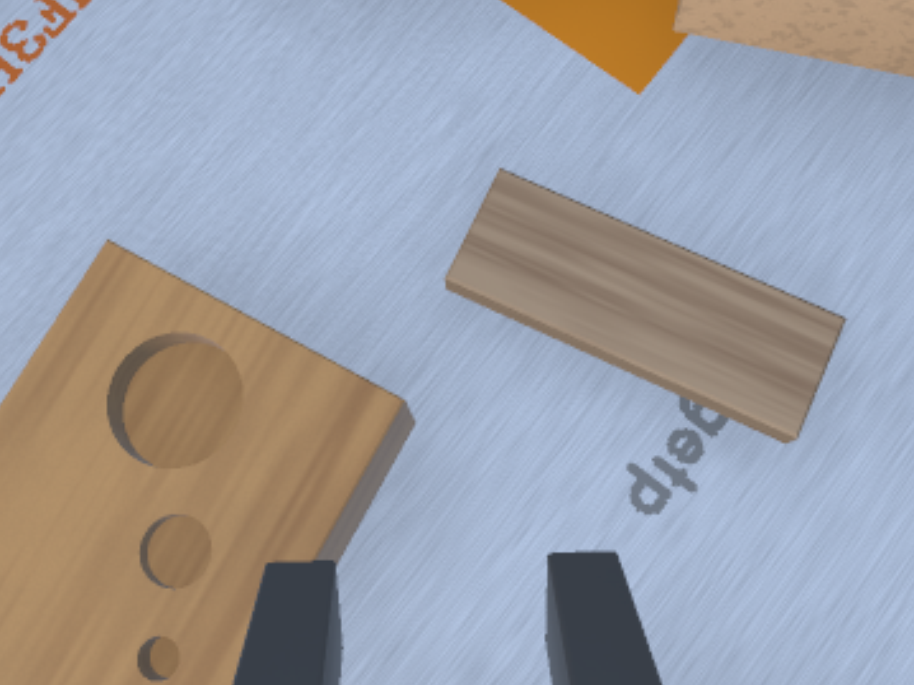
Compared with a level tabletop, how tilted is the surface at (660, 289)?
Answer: 0 deg
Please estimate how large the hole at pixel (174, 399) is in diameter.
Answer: 1.1 inches
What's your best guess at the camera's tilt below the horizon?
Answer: 77 deg
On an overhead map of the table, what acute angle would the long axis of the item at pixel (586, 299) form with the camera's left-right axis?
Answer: 26 deg
